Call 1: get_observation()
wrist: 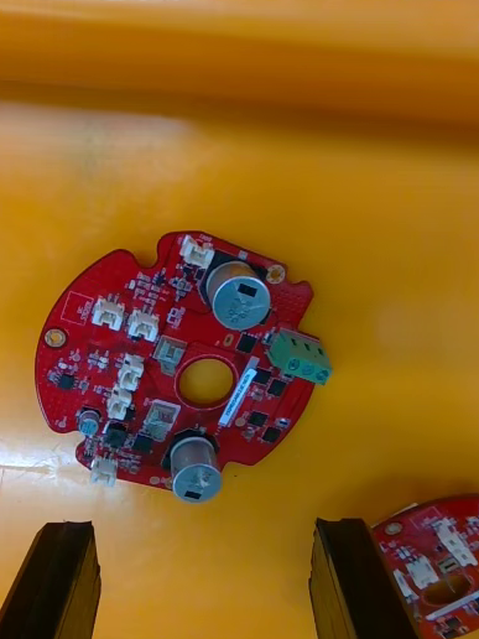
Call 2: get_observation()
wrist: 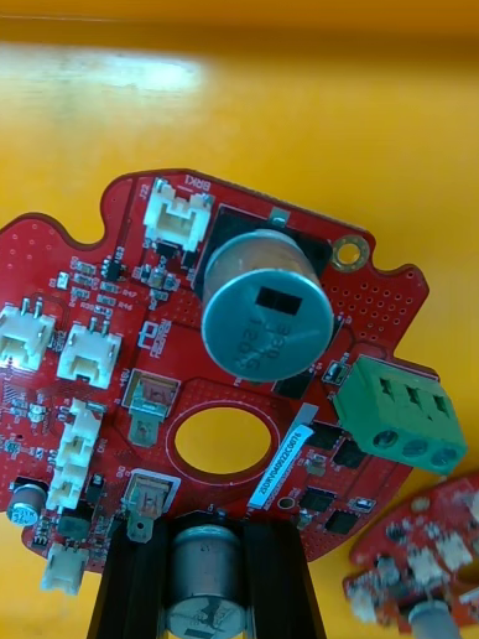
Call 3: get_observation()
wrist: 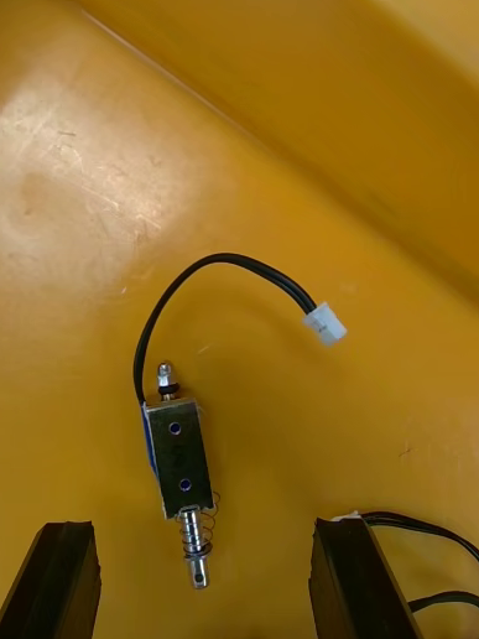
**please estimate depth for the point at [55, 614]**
~8.1cm

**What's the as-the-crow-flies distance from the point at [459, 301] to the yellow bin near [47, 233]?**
~12.4cm

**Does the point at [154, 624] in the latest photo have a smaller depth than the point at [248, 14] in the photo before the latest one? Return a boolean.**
false

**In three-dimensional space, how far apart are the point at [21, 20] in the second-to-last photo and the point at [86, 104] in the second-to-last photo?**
~2.5cm

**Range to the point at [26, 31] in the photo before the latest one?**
~11.8cm

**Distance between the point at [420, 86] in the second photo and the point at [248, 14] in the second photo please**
~4.8cm

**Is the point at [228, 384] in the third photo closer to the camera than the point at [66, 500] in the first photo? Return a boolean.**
true

